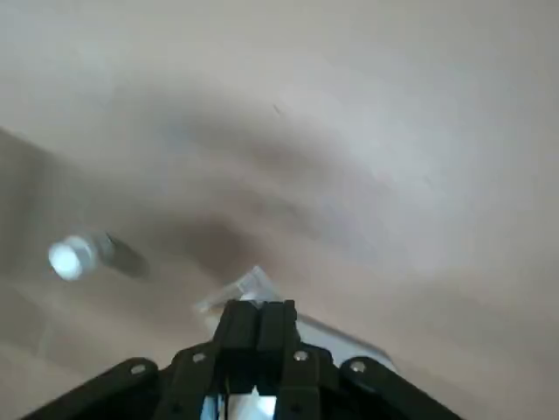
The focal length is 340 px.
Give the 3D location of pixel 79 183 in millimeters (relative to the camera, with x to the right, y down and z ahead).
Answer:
(-218, -33, 361)

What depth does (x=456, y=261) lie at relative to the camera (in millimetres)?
341

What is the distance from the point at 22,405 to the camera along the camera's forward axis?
42.1 cm

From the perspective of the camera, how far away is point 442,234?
337 millimetres

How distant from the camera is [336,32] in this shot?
1.022 ft

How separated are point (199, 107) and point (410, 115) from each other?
0.674 ft

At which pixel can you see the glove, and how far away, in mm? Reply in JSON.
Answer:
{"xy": [255, 284], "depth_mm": 364}

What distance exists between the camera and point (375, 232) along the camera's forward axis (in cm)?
34.3

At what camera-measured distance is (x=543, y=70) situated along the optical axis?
30.2cm

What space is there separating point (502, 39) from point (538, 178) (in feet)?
0.43

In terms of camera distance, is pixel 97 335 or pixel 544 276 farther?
pixel 97 335

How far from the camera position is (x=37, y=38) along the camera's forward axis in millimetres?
337

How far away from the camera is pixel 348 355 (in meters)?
0.37

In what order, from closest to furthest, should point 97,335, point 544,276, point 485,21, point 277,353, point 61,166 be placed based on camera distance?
1. point 277,353
2. point 485,21
3. point 544,276
4. point 61,166
5. point 97,335

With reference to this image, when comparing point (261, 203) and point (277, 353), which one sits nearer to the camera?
point (277, 353)

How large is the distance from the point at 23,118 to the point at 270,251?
29.6cm

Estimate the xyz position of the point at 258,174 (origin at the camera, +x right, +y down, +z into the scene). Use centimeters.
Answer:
(-2.3, -3.9, 34.3)

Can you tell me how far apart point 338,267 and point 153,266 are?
0.20 meters
